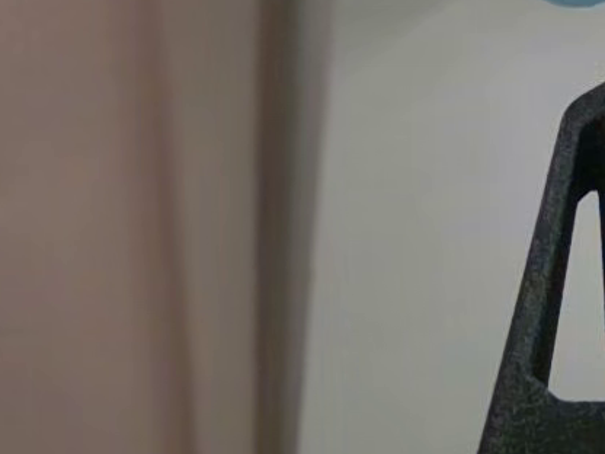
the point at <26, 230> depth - 43.5 centimeters
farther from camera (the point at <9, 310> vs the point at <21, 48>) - the point at <9, 310>
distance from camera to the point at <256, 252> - 48.0 centimeters
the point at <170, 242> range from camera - 46.4 centimeters
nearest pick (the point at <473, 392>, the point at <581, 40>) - the point at <581, 40>
